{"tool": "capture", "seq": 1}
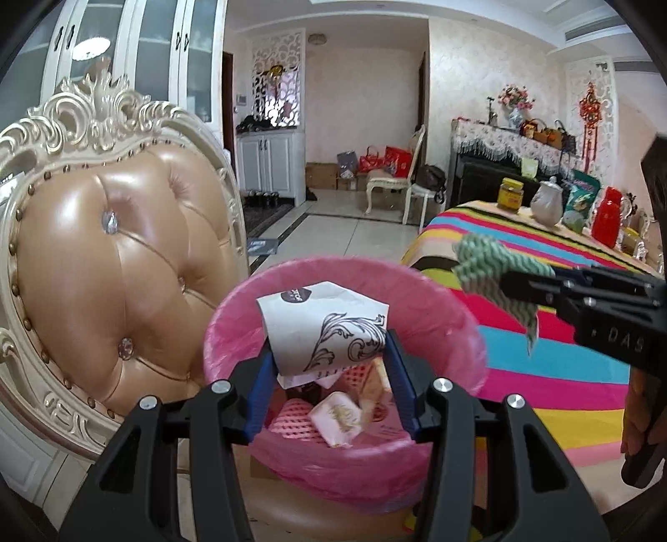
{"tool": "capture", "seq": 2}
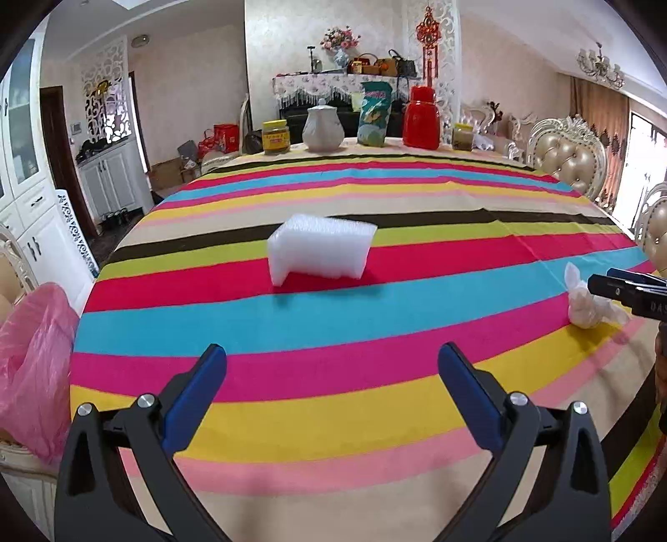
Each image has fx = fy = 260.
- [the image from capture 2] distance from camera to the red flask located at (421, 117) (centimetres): 71.9
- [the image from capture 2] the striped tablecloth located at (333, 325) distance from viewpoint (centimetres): 21.0
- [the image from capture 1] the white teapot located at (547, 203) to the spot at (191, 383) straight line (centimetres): 102.1
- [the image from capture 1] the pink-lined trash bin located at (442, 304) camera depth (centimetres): 23.7
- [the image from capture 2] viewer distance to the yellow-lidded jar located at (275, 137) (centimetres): 70.1
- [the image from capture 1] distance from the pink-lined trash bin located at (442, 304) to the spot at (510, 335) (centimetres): 10.9
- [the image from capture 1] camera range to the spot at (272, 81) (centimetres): 258.5
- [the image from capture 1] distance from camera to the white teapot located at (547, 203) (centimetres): 59.7
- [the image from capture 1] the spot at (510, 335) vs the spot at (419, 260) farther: spot at (419, 260)
